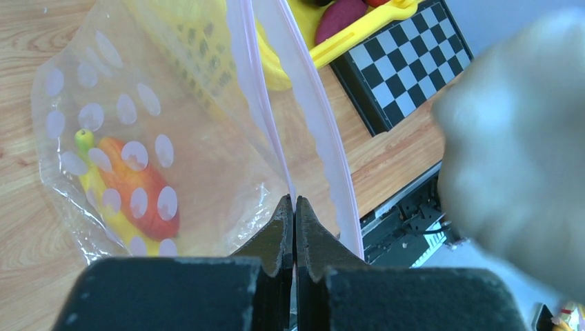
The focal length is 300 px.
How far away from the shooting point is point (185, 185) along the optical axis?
14.48 inches

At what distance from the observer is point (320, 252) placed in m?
0.081

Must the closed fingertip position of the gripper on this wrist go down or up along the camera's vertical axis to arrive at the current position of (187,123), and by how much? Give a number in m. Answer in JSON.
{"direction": "up", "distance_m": 0.074}

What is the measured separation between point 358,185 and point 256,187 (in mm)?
173

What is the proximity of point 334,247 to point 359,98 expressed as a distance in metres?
0.436

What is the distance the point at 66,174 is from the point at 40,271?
0.325 feet

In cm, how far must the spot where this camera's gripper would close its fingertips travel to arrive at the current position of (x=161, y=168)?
26.5

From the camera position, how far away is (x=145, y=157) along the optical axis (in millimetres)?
352

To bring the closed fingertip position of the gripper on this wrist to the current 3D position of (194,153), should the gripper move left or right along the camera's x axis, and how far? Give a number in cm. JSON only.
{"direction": "left", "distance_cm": 12.9}

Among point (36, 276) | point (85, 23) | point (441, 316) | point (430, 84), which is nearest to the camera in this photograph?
point (441, 316)

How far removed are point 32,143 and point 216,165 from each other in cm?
19.1

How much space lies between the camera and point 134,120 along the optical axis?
1.157 ft

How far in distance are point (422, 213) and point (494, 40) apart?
1.391ft

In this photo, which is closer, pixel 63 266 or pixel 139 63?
pixel 63 266

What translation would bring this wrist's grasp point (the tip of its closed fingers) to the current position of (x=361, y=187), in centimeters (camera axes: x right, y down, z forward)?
(10.6, 1.3, 33.8)

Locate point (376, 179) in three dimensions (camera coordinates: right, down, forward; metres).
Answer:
(0.132, 0.019, 0.503)

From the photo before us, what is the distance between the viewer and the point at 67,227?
1.017 ft

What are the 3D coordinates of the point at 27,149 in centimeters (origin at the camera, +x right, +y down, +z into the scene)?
(-28.0, -1.9, 30.5)

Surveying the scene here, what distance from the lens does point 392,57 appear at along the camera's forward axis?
0.509m

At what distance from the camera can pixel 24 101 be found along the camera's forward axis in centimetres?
30.9

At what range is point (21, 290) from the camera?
0.945 feet

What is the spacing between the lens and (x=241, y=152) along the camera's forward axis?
1.329 ft

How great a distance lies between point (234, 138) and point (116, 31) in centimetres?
18.7

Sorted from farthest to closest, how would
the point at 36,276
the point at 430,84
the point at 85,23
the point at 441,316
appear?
the point at 430,84 > the point at 85,23 > the point at 36,276 > the point at 441,316

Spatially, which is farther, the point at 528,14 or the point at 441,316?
the point at 528,14

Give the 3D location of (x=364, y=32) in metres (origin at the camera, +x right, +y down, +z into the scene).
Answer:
(0.095, -0.194, 0.423)

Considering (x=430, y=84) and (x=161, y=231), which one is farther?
(x=430, y=84)
